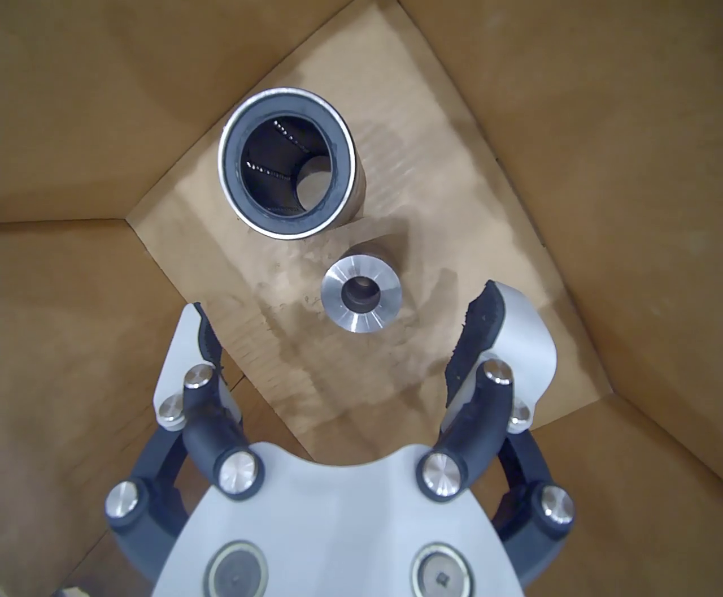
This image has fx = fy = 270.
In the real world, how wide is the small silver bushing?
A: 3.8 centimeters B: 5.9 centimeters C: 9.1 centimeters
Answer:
A: 3.8 centimeters
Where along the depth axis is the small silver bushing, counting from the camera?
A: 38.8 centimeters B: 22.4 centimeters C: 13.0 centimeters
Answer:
C: 13.0 centimeters
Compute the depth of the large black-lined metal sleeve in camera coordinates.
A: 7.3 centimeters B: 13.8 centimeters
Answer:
B: 13.8 centimeters
